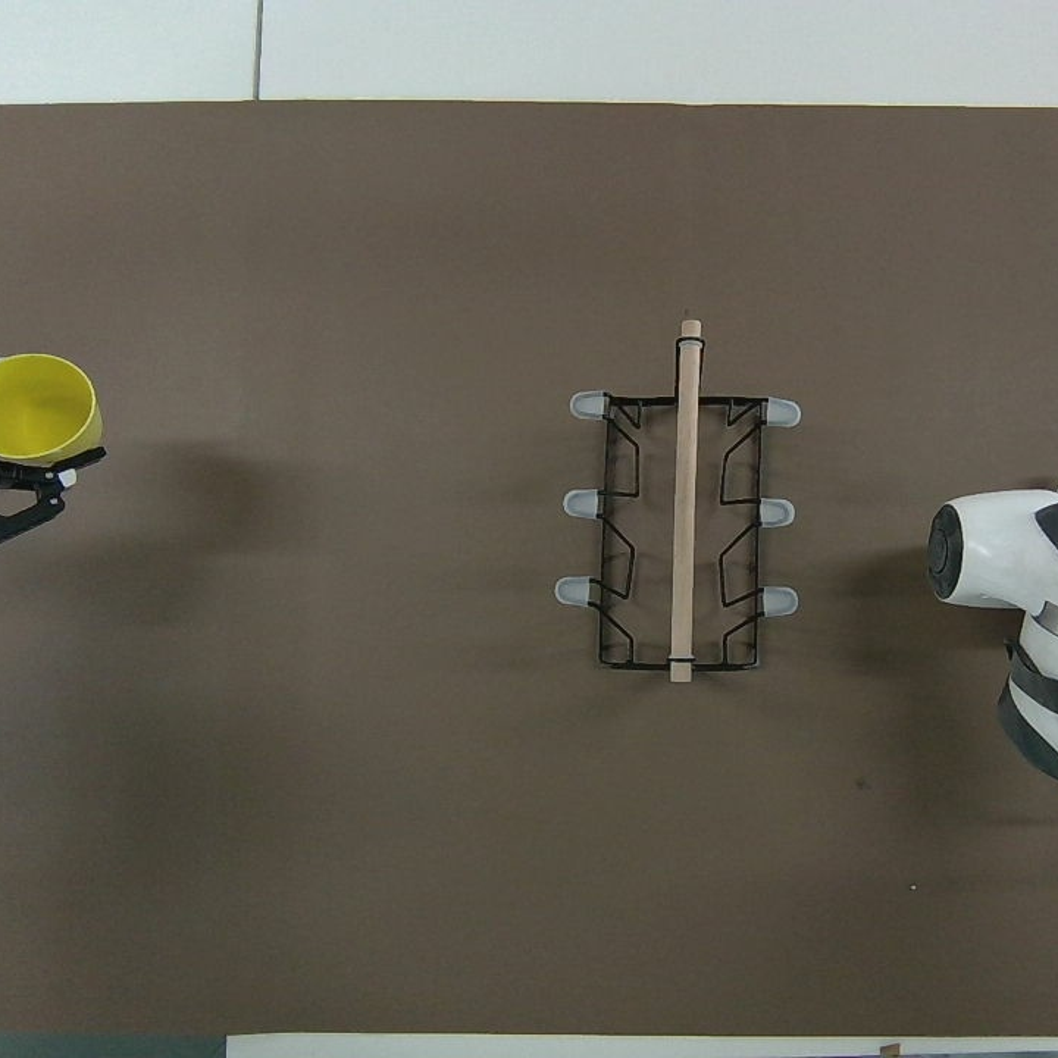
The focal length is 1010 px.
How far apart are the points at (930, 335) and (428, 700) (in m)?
0.53
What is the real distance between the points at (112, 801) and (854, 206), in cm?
80.2
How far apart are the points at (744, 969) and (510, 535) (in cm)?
40.3
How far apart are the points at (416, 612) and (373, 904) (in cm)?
23.9
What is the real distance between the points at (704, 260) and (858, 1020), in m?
0.65
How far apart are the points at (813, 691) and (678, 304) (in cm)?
35.3
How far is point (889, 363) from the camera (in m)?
0.88
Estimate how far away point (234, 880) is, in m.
0.81
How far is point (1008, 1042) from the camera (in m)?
0.81
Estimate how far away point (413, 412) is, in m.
0.88
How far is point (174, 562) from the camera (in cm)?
85.0
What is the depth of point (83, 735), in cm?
83.7
